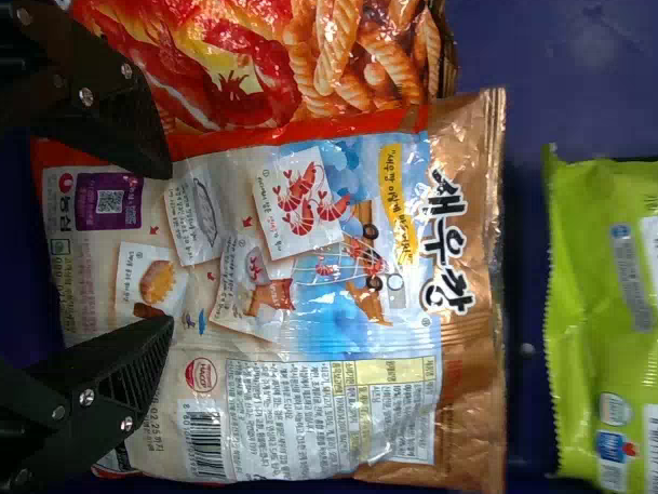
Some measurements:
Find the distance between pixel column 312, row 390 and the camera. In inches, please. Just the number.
7
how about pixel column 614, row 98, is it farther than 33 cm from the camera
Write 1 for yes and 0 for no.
0
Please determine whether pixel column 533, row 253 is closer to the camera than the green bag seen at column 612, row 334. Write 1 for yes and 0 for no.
0
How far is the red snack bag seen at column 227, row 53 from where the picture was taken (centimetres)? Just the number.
17
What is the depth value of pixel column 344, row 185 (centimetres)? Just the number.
15
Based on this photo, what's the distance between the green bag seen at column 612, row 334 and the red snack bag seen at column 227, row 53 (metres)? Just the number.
0.19
